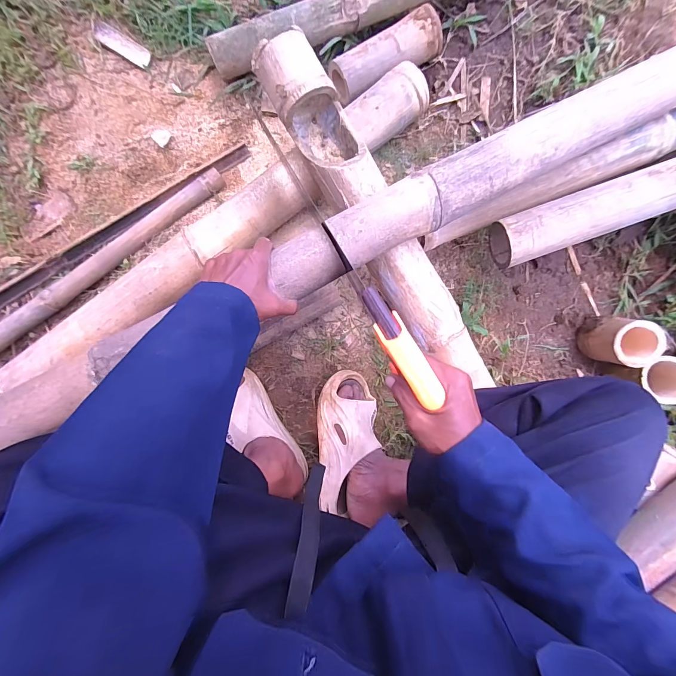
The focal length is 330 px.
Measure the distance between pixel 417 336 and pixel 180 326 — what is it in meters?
0.350

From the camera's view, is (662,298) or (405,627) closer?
(405,627)

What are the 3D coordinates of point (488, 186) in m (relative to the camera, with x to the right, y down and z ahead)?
(0.193, -0.195, 0.428)

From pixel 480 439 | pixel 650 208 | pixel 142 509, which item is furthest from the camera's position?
pixel 650 208

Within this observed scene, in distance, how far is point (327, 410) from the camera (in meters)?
0.565

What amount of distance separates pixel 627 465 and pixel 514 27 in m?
0.777

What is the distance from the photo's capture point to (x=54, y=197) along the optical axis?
59.4cm

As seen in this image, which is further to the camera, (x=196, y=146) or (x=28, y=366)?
(x=196, y=146)

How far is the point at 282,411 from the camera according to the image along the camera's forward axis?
0.644 m

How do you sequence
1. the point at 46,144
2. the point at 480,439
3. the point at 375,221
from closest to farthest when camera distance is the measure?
the point at 480,439, the point at 375,221, the point at 46,144

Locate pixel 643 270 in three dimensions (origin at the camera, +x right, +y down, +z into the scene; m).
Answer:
(0.591, -0.130, 0.643)

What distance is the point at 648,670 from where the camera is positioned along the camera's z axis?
0.219 meters

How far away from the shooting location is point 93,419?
0.760ft

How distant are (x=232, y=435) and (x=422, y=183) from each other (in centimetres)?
48.1

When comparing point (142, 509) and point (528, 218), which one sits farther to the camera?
point (528, 218)

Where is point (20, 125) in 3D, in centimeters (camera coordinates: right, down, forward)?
(-55.0, -36.9, 57.6)

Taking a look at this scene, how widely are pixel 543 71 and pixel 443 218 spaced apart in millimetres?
469

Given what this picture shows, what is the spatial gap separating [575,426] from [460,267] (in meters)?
0.348

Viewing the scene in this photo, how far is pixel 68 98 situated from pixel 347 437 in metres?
0.760

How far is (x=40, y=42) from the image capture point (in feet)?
1.853

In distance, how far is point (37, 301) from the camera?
57.1cm

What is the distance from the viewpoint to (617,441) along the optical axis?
383 mm

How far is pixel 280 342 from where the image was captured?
0.626 metres
